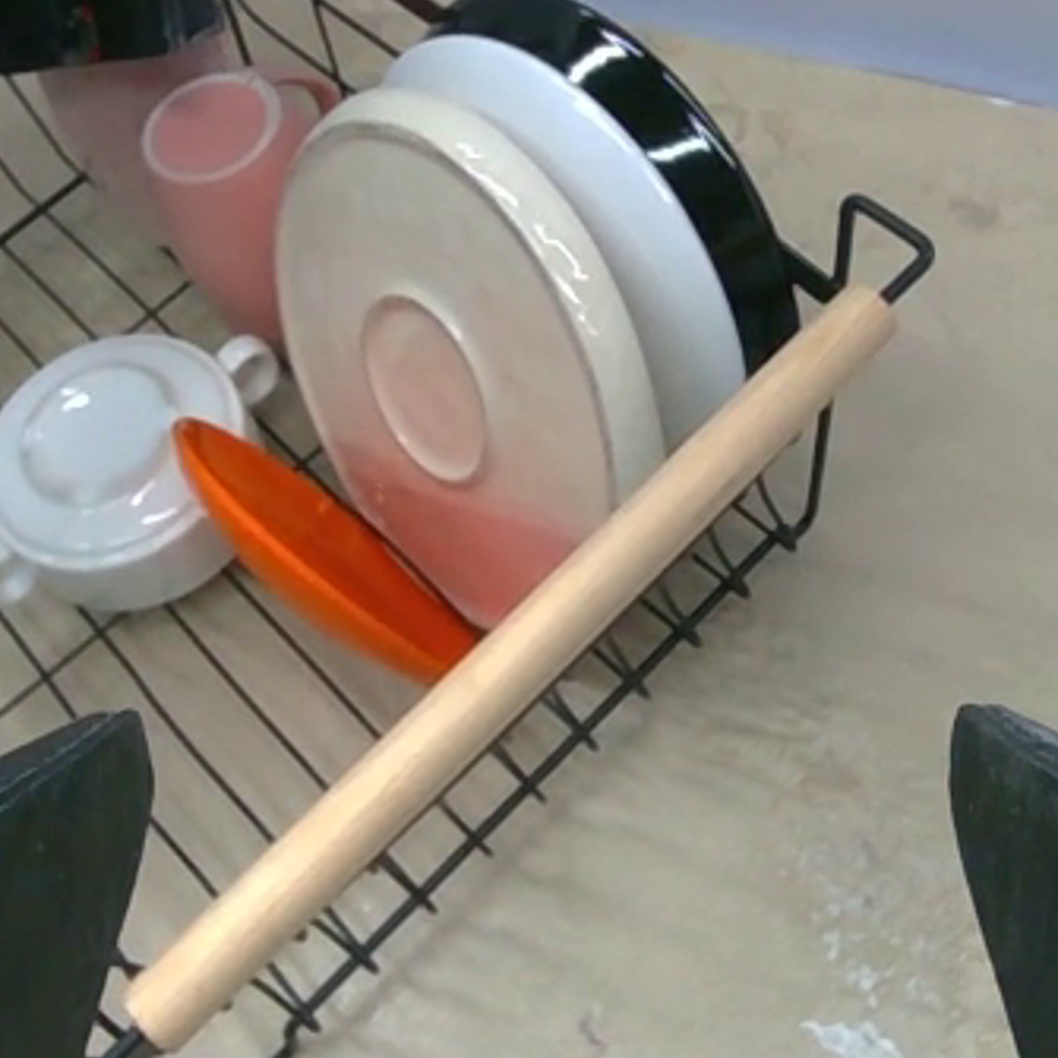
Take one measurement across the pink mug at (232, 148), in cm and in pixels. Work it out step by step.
Real size ≈ 9.2 cm
Opposite edges: (199, 287), (251, 69)
Size in the image = √((251 - 199)² + (287 - 69)²) = 224 px
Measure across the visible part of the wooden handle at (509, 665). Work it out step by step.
Real size ≈ 24.8 cm
Opposite edges: (142, 1033), (877, 298)
Size in the image = √((877 - 142)² + (1033 - 298)²) = 1039 px
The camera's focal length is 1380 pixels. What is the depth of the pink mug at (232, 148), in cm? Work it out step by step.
Depth = focal length × real size / size in the image = 1380 × 9.2 / 224 = 56.7 cm
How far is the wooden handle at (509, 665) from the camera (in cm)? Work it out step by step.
Depth = focal length × real size / size in the image = 1380 × 24.8 / 1039 = 32.9 cm
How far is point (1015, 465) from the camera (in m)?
0.548
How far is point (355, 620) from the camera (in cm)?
42.2
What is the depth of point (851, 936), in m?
0.466
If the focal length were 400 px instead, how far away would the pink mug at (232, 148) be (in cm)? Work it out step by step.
Depth = focal length × real size / size in the image = 400 × 9.2 / 224 = 16.4 cm
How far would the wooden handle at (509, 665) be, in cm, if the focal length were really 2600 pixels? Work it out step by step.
Depth = focal length × real size / size in the image = 2600 × 24.8 / 1039 = 62.1 cm
